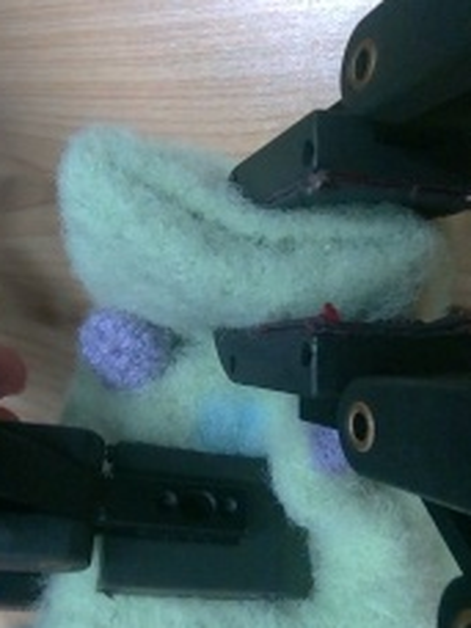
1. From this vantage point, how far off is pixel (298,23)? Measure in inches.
4.8
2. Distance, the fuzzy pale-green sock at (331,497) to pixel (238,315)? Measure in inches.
1.2
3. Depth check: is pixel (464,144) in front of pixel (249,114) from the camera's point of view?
yes
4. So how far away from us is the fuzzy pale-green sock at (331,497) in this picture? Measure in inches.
3.4
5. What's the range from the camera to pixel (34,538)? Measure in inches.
2.8
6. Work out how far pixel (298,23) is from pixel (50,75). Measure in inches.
2.8
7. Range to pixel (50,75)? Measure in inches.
6.3
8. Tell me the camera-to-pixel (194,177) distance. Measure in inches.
3.6
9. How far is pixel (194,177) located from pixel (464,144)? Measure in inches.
1.5
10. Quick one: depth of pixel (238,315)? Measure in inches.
3.6
